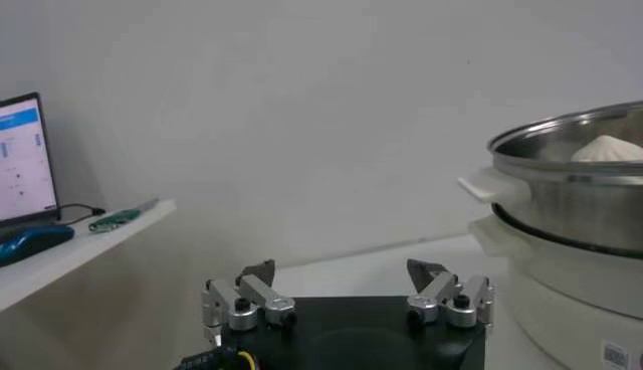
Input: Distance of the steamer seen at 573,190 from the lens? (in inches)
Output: approximately 10.1 inches
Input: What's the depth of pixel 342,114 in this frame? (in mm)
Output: approximately 632 millimetres
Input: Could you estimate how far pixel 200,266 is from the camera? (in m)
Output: approximately 0.744 metres
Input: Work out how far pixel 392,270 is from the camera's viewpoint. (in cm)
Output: approximately 59.4 centimetres
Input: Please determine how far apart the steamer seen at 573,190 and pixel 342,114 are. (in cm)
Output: approximately 43.3 centimetres
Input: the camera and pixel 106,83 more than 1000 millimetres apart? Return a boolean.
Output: false
